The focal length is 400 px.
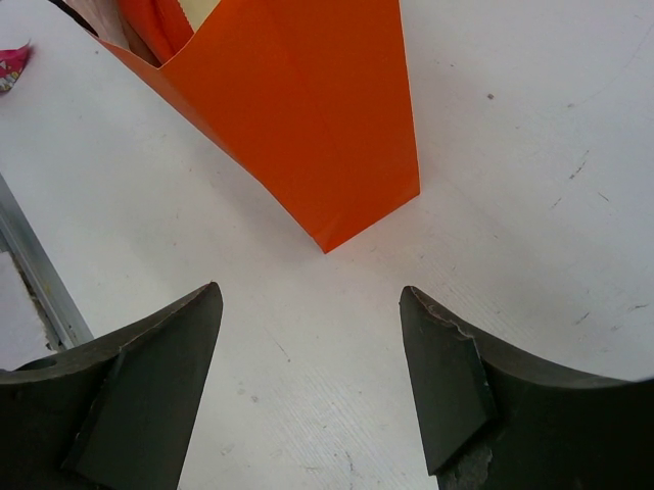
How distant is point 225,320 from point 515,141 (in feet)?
1.101

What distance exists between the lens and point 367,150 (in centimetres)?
28.5

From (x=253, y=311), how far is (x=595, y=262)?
31.3 centimetres

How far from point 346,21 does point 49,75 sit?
0.583 m

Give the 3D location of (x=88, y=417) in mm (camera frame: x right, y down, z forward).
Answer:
(-41, 29, 68)

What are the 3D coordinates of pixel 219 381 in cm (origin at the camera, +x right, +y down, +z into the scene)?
(-10.5, 12.7, 38.8)

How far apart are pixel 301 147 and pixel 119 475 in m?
0.199

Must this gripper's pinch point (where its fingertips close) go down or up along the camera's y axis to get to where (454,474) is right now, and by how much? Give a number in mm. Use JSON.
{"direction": "down", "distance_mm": 34}

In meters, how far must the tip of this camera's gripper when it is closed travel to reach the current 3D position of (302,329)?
0.241

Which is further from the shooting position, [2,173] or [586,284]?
[2,173]

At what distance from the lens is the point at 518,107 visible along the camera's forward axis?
39.3 cm

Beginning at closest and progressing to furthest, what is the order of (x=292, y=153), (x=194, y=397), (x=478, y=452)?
(x=478, y=452) < (x=194, y=397) < (x=292, y=153)

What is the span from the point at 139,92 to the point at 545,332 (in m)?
0.543

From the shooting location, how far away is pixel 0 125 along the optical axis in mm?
567

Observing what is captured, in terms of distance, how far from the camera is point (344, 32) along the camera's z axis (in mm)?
190

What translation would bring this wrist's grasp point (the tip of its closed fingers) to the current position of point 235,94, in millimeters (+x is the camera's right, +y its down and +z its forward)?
(-36, -89, 35)

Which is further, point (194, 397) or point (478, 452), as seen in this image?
point (194, 397)

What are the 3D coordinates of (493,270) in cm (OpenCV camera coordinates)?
(14.8, 1.7, 35.7)

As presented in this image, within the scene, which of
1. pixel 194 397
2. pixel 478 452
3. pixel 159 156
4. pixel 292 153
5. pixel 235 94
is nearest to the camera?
pixel 478 452

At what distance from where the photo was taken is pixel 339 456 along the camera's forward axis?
0.344m

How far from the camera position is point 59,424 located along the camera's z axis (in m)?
0.061

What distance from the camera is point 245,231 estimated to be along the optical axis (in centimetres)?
42.6

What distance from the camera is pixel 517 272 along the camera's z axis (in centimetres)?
35.2

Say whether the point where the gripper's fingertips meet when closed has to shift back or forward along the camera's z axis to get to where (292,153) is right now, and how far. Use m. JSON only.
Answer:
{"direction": "forward", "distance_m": 0.094}

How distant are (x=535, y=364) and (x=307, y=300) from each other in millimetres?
319

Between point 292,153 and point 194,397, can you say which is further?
point 292,153

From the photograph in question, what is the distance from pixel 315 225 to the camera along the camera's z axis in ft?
1.103
